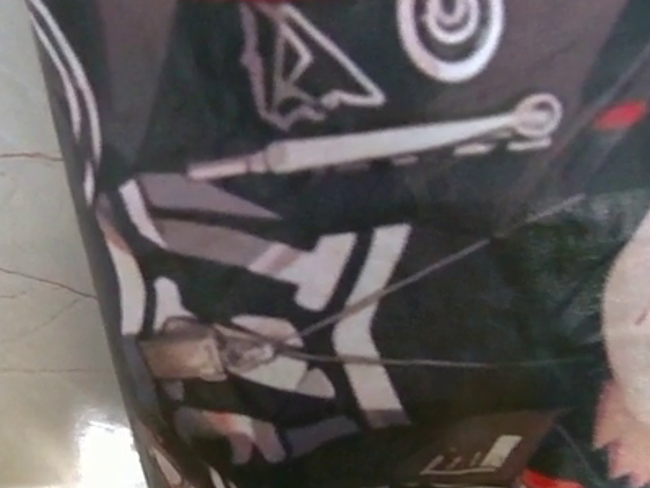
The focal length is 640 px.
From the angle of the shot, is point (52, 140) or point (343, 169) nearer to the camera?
point (343, 169)

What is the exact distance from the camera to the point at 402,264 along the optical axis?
7.1 centimetres

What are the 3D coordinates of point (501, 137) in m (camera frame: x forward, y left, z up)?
(0.068, -0.018, 0.011)

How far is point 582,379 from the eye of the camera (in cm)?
8.1

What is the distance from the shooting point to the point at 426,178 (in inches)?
2.68

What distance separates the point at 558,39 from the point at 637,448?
0.055 m

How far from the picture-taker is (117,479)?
100mm

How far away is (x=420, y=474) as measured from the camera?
83 mm

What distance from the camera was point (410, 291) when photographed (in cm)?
7.3

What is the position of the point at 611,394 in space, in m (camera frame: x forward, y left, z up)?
(0.082, -0.036, -0.019)

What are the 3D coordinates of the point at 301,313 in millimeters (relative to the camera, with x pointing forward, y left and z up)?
(72, 3, -8)

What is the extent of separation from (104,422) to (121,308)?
3.5 centimetres

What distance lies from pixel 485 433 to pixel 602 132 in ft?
0.126

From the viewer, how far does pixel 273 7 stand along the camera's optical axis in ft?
0.199

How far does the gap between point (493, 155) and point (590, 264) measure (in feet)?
0.060

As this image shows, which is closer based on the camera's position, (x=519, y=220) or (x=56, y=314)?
(x=519, y=220)

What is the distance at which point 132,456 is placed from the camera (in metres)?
0.100

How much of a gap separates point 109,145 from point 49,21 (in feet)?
0.043

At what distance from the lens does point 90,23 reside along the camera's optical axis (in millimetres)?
61
